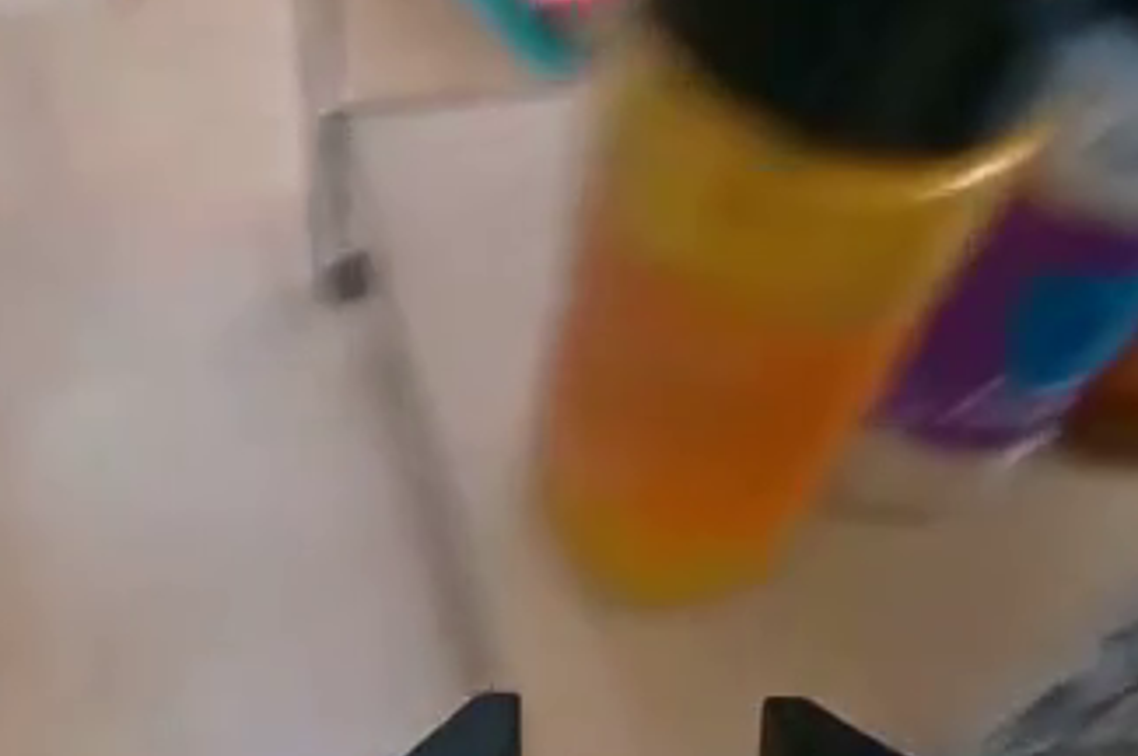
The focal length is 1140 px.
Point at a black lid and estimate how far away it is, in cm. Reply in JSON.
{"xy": [866, 19], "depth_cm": 9.4}
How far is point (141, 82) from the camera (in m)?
0.290
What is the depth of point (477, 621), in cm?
18.0
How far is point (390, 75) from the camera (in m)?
0.304
